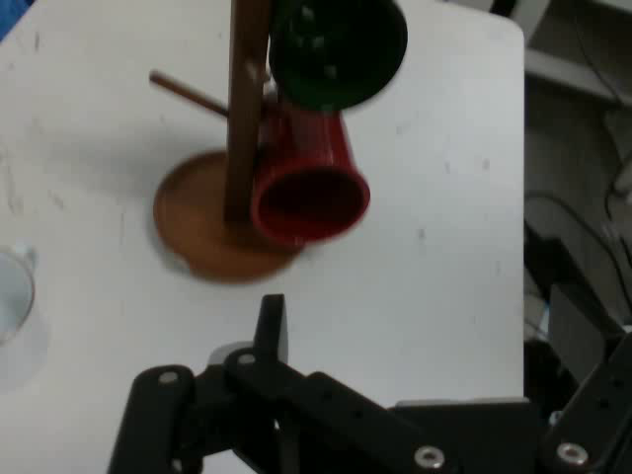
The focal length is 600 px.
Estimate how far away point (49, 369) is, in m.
0.45
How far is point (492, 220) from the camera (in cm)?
61.9
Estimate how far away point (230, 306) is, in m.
0.51
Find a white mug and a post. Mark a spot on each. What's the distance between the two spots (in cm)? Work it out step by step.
White mug: pixel (15, 290), depth: about 43.2 cm
Post: pixel (245, 110), depth: about 43.0 cm
Gap in the image plane: about 21.0 cm
Depth gap = 43.2 - 43.0 = 0.2 cm
Distance = sqrt(gap in the image plane^2 + depth gap^2) = sqrt(21.0^2 + 0.2^2) = 21.0 cm
